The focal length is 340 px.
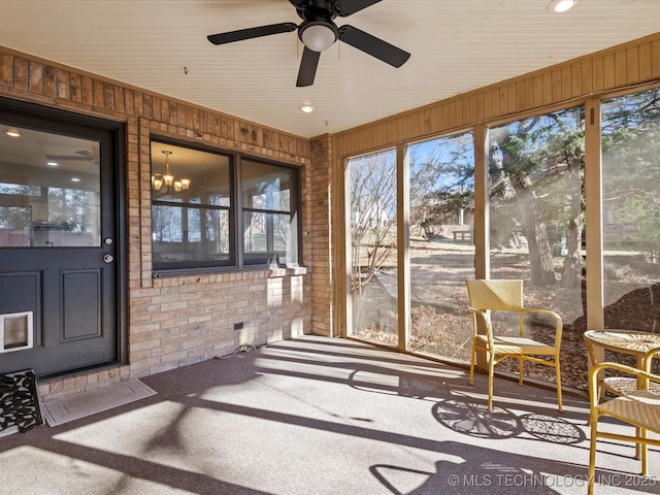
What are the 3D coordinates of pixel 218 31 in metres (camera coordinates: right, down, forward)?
(-0.76, -1.47, 2.33)

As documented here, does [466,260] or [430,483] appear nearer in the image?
[430,483]

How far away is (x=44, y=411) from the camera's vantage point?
7.97ft

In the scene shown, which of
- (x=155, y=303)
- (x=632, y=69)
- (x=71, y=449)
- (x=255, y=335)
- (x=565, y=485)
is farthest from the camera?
(x=255, y=335)

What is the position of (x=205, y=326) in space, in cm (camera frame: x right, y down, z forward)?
(-129, 82, 355)

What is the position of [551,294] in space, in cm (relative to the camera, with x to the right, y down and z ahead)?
(189, 40, 292)

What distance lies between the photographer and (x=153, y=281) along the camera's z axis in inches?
124

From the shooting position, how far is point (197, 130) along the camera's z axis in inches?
139

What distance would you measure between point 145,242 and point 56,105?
49.0 inches

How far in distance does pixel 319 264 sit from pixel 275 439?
263 centimetres

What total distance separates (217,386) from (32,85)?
2.72m

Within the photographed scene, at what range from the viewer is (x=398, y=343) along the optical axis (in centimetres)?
387

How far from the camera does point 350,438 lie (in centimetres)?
210

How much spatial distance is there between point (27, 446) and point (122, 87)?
277cm

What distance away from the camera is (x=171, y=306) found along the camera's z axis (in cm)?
329

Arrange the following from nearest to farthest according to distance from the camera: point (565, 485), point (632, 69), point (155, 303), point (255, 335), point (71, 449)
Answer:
1. point (565, 485)
2. point (71, 449)
3. point (632, 69)
4. point (155, 303)
5. point (255, 335)

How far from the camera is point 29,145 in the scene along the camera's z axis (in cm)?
263

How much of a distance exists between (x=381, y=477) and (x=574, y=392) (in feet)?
6.35

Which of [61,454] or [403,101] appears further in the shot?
[403,101]

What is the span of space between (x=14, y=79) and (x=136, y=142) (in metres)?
0.86

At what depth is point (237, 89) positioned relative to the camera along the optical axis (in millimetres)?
3133

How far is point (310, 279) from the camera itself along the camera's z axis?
4.62 m
